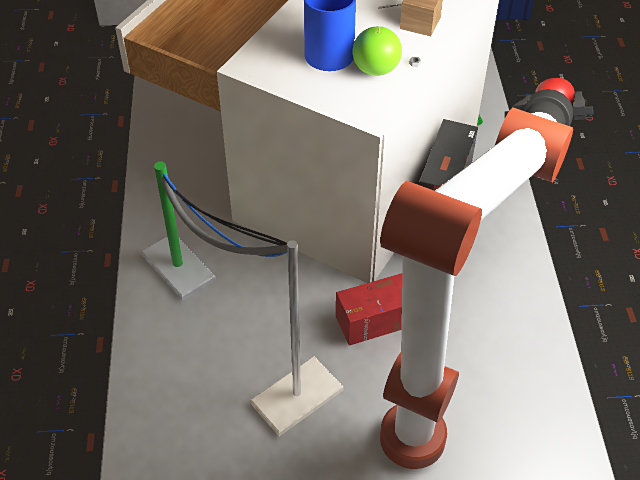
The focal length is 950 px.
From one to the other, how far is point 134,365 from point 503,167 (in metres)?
0.735

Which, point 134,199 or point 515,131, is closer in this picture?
point 515,131

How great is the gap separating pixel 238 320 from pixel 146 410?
219mm

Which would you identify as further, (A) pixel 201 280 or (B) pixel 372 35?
(A) pixel 201 280

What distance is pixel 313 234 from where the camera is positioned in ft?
5.386

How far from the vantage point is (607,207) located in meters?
2.674

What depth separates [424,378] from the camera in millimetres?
1251

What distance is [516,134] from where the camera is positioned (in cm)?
121.2

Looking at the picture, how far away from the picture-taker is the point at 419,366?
1.221 metres

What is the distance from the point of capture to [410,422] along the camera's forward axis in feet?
4.488

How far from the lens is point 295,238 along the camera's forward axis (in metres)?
1.679

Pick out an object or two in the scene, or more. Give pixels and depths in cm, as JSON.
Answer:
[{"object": "box", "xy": [370, 309], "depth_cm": 153.7}]

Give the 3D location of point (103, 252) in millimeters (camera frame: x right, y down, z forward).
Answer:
(-583, 34, 2567)

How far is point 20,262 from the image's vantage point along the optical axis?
2544 millimetres

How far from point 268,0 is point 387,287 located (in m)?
0.600

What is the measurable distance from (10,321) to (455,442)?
1.387 metres

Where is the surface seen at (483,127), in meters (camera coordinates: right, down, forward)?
(0.327, -0.225, 1.907)
